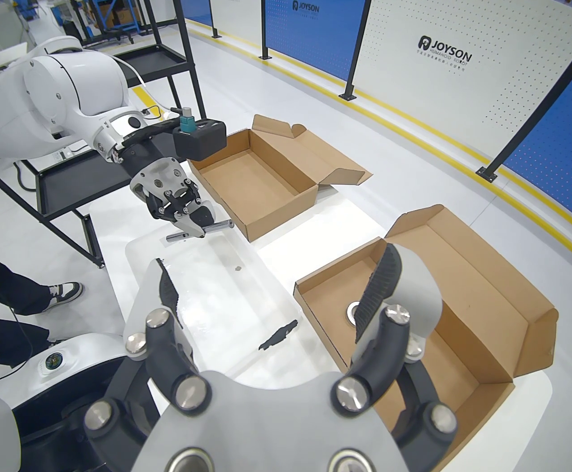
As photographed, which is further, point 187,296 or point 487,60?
point 487,60

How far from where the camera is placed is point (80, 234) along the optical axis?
125.3 centimetres

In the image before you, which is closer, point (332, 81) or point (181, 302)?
point (181, 302)

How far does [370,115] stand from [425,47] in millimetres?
607

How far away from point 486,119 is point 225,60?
2.910m

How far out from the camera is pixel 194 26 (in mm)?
3360

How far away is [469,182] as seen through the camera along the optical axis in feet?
5.043

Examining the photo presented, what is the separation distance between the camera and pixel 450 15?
4.079 ft

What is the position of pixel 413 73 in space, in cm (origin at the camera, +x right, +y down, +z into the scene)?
(100.4, -127.3, 161.4)

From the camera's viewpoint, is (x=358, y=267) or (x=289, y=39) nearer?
(x=358, y=267)

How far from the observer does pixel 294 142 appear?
2.448 ft

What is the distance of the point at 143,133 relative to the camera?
10.37 inches

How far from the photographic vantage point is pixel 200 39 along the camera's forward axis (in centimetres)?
316.7

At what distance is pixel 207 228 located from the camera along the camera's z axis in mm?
348

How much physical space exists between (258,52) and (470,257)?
11.085 ft

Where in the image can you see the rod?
[216, 227]

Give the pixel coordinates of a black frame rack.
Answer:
(66, 187)

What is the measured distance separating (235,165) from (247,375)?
0.543m

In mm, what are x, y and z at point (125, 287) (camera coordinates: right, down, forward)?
(-329, 108, 425)
